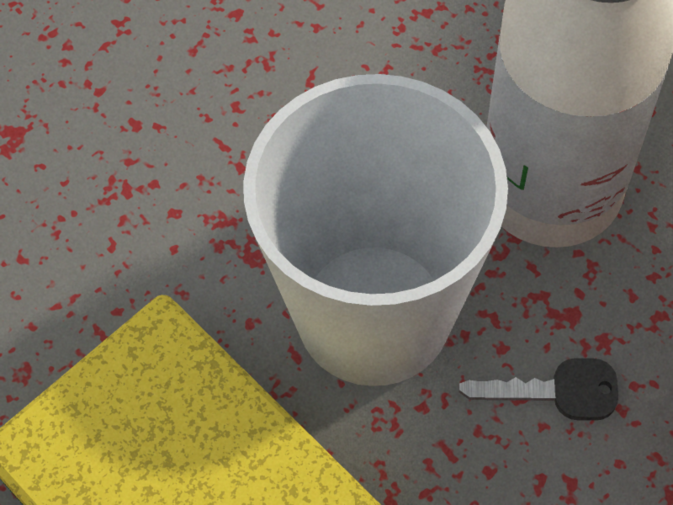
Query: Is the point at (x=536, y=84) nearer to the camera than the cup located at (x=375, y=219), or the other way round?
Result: The point at (x=536, y=84)
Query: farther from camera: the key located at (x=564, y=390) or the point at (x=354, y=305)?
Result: The key located at (x=564, y=390)
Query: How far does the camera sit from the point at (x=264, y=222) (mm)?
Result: About 369 millimetres
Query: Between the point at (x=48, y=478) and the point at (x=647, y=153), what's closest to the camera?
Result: The point at (x=48, y=478)
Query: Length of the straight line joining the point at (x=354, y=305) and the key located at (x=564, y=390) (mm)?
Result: About 97 millimetres
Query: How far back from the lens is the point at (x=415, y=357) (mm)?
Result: About 402 millimetres
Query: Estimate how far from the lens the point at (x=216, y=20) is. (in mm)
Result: About 483 millimetres
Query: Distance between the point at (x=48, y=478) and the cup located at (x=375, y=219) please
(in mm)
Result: About 121 millimetres
